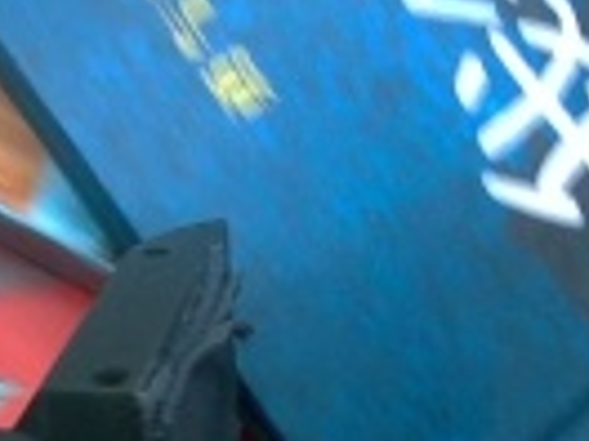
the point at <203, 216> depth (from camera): 10.9 centimetres
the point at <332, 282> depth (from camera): 11.3 centimetres
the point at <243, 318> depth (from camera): 10.2 centimetres
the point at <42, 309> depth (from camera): 12.1 centimetres
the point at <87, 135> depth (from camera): 11.7 centimetres
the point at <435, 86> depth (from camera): 13.7 centimetres
